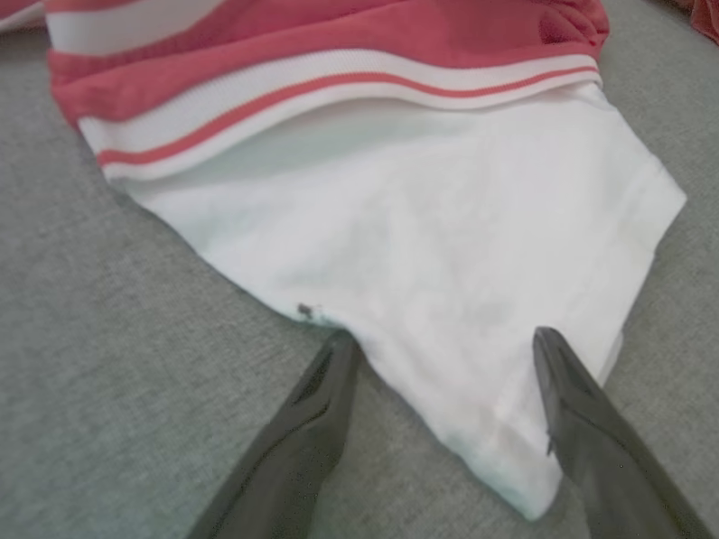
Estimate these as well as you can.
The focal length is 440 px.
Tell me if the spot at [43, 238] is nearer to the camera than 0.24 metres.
Yep.
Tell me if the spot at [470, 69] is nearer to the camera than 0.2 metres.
Yep.
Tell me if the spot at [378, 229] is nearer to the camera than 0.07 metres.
Nope.
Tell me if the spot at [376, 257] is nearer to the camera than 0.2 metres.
Yep.
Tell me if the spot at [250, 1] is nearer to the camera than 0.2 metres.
Yep.
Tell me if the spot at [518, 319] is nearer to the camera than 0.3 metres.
Yep.
